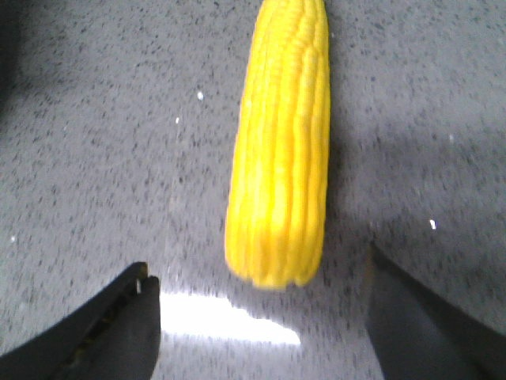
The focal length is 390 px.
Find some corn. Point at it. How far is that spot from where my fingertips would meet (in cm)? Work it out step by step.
Where the fingertips would meet: pixel (260, 287), depth ~ 11.7 cm
Corn: pixel (274, 223), depth ~ 18.7 cm
Forward = object depth - fingertip depth = 18.7 - 11.7 = 7.0 cm
Right of the fingertips ~ 0.9 cm
Down from the fingertips ~ -1.1 cm
Straight-line distance = sqrt(forward**2 + right**2 + down**2) = sqrt(7.0**2 + 0.9**2 + (-1.1)**2) = 7.1 cm
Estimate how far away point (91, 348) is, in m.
0.075
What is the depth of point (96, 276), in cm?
24.2
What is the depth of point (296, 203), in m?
0.190
